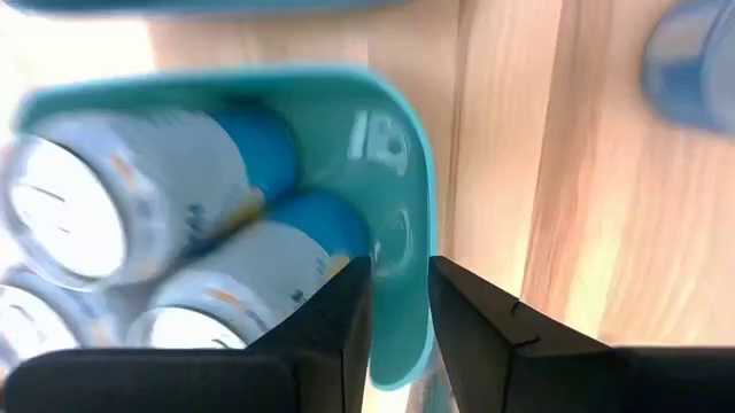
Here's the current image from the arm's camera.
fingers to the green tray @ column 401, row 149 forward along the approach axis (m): 0.112
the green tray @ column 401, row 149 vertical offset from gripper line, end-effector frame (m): up: 0.015
